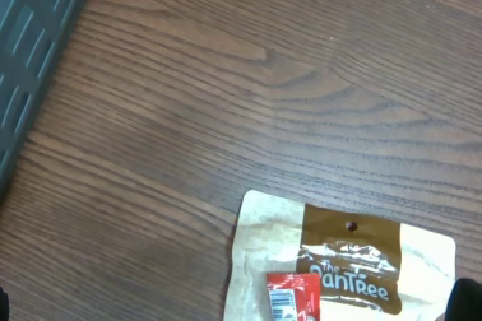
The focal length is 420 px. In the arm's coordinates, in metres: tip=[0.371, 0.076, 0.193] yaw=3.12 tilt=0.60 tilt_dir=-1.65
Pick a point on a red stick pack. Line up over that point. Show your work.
Red stick pack: pixel (292, 287)
Where the gripper would land: (207, 245)
Error right in the picture ≈ 0.054 m
Error up in the picture ≈ -0.023 m
Picture right, in the arm's axes = (cos(yaw), sin(yaw)) = (cos(3.12), sin(3.12)) = (-1.000, 0.022)
Picture up, in the arm's axes = (-sin(yaw), cos(yaw)) = (-0.022, -1.000)
Move = error right × picture right + error up × picture up = 0.054 × (-1.000, 0.022) + (-0.023) × (-0.022, -1.000) = (-0.053, 0.024) m
Goal = tip + move = (0.371, 0.076) + (-0.053, 0.024) = (0.318, 0.100) m
Distance to move = √((-0.053)² + 0.024²) = 0.058 m
Already lined up (within 0.02 m)? 0.058 ≥ 0.02, so no
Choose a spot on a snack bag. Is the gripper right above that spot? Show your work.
Snack bag: pixel (380, 261)
Where the gripper would land: (207, 245)
Error right in the picture ≈ 0.116 m
Error up in the picture ≈ -0.008 m
Picture right, in the arm's axes = (cos(yaw), sin(yaw)) = (cos(3.12), sin(3.12)) = (-1.000, 0.022)
Picture up, in the arm's axes = (-sin(yaw), cos(yaw)) = (-0.022, -1.000)
Move = error right × picture right + error up × picture up = 0.116 × (-1.000, 0.022) + (-0.008) × (-0.022, -1.000) = (-0.116, 0.011) m
Goal = tip + move = (0.371, 0.076) + (-0.116, 0.011) = (0.255, 0.087) m
Distance to move = √((-0.116)² + 0.011²) = 0.117 m
Lined up (within 0.02 m)? 0.117 ≥ 0.02, so no
